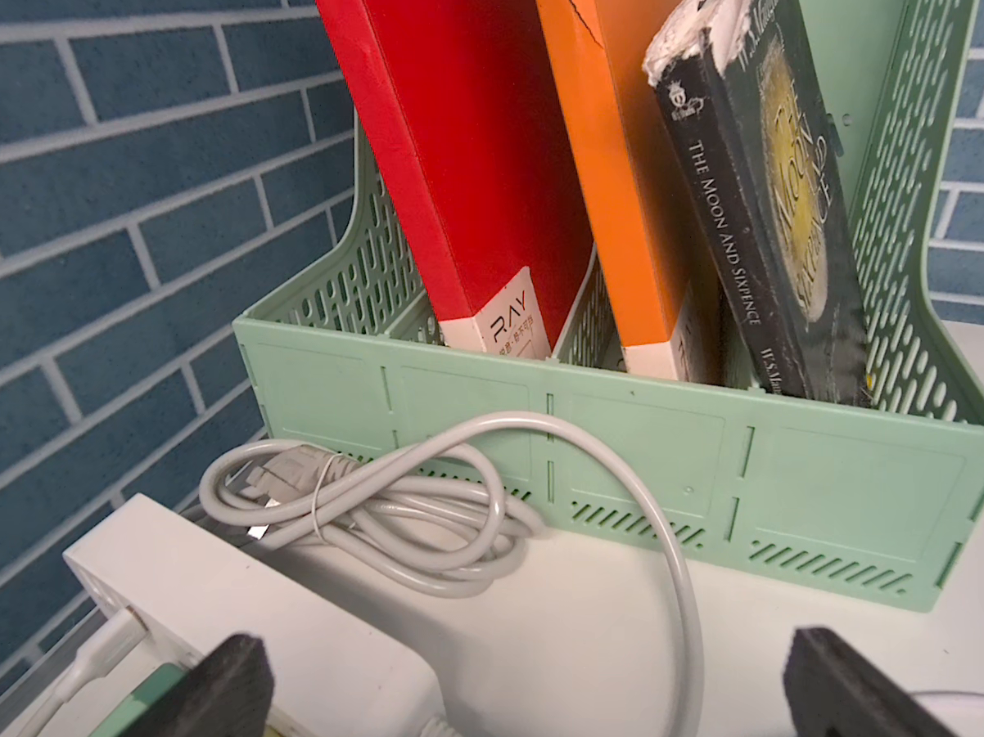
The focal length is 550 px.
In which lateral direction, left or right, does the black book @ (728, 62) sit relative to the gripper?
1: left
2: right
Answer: 2
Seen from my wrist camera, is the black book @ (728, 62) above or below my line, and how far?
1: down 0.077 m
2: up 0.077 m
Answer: 2
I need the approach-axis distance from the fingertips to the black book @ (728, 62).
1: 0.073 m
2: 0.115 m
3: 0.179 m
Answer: 2
